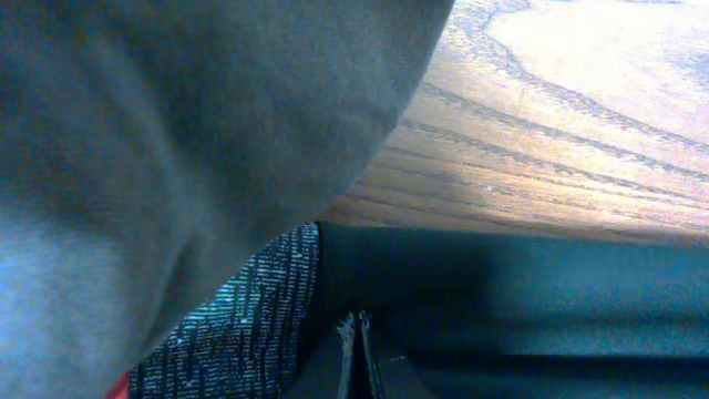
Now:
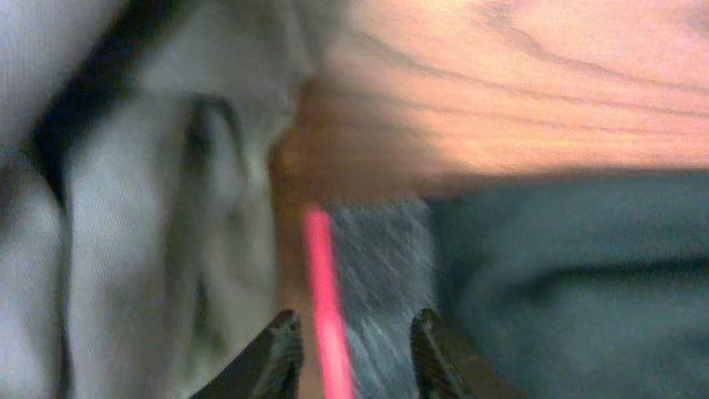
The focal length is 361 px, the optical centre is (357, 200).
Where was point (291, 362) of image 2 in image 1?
on the gripper
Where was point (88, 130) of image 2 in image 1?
out of view
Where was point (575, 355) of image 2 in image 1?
out of view
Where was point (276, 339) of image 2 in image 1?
on the gripper
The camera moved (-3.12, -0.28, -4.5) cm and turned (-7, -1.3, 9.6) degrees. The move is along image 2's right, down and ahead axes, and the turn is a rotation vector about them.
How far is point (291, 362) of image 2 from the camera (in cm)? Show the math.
In image 1: it moves with the camera, so can't triangulate
Depth ≈ 8.6 cm
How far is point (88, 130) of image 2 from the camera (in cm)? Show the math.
In image 1: out of view, so can't triangulate
Depth ≈ 10.2 cm
